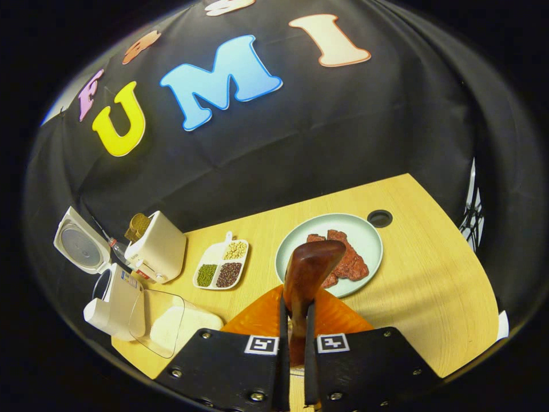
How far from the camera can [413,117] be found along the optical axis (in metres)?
0.355

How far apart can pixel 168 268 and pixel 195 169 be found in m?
0.379

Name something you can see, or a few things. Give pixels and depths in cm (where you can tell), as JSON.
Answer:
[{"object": "wooden spoon", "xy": [306, 273], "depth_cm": 9.0}, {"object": "counter", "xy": [431, 286], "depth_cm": 17.8}, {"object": "clear tray", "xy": [171, 326]}, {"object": "open rice cooker", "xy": [114, 300]}]

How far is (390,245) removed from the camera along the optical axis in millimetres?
280

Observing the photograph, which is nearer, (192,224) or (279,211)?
(279,211)

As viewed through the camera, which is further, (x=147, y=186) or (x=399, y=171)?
(x=147, y=186)

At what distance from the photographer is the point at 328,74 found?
14.17 inches

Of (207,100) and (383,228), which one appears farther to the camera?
(207,100)

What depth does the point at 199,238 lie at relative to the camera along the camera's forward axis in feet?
1.948

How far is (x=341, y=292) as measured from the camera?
0.248 m

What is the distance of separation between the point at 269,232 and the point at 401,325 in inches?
14.81

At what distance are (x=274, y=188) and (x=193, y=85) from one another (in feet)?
1.609

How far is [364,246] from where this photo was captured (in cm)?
29.5

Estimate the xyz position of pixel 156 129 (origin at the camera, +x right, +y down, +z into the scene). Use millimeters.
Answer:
(-431, -308, 500)

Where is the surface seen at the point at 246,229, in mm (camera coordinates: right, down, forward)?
(-80, 75, 519)

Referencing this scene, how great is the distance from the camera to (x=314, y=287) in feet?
0.313

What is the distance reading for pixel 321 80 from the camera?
0.378 meters

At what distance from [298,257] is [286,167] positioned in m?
0.498
